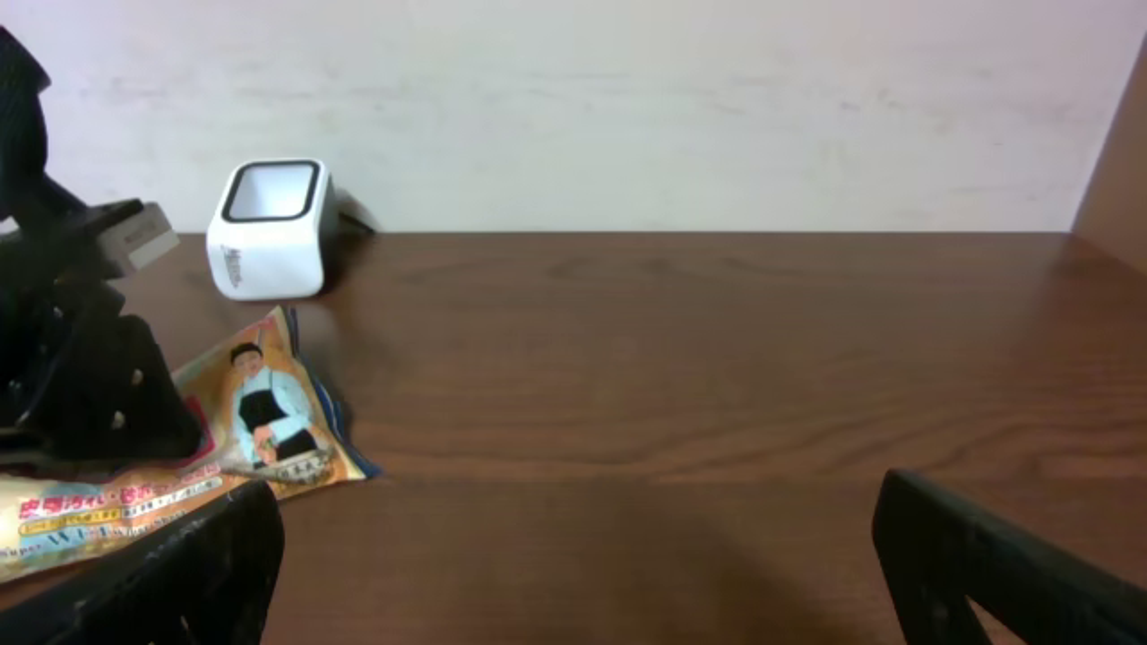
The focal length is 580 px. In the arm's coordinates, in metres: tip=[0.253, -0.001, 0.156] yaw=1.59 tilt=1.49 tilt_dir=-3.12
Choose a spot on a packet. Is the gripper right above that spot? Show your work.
Packet: pixel (264, 409)
Where the gripper would land: below the image
Error right in the image ≈ -0.165 m
Error up in the image ≈ 0.178 m
Image right, in the arm's axes = (cos(yaw), sin(yaw)) = (cos(1.59), sin(1.59)) = (-0.019, 1.000)
Image up, in the arm's axes = (-sin(yaw), cos(yaw)) = (-1.000, -0.019)
Move = error right * image right + error up * image up = -0.165 * (-0.019, 1.000) + 0.178 * (-1.000, -0.019) = (-0.175, -0.168) m
Goal = tip + move = (0.253, -0.001) + (-0.175, -0.168) = (0.078, -0.169) m
Length of the move = sqrt((-0.175)^2 + (-0.168)^2) = 0.243 m
Lined up (within 0.02 m)? 0.243 >= 0.02, so no
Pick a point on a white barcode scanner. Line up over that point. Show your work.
White barcode scanner: pixel (273, 230)
Where the gripper would land: below the image
Error right in the image ≈ -0.240 m
Error up in the image ≈ 0.370 m
Image right, in the arm's axes = (cos(yaw), sin(yaw)) = (cos(1.59), sin(1.59)) = (-0.019, 1.000)
Image up, in the arm's axes = (-sin(yaw), cos(yaw)) = (-1.000, -0.019)
Move = error right * image right + error up * image up = -0.240 * (-0.019, 1.000) + 0.370 * (-1.000, -0.019) = (-0.365, -0.247) m
Goal = tip + move = (0.253, -0.001) + (-0.365, -0.247) = (-0.112, -0.248) m
Length of the move = sqrt((-0.365)^2 + (-0.247)^2) = 0.441 m
Already lined up (within 0.02 m)? 0.441 >= 0.02, so no
